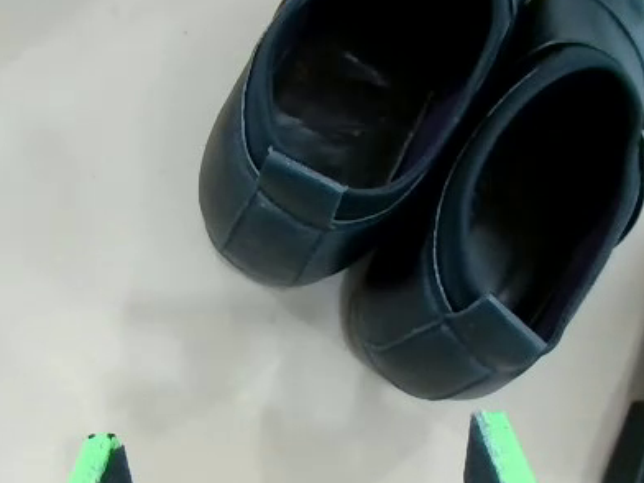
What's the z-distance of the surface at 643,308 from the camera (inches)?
11.2
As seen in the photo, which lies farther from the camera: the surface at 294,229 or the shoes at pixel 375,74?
shoes at pixel 375,74
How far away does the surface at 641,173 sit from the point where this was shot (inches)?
8.1
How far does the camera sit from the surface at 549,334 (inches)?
6.9
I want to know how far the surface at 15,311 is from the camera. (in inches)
8.9
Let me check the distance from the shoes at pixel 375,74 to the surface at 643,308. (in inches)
7.3
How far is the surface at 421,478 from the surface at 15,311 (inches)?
7.5
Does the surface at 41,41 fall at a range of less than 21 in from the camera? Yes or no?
yes
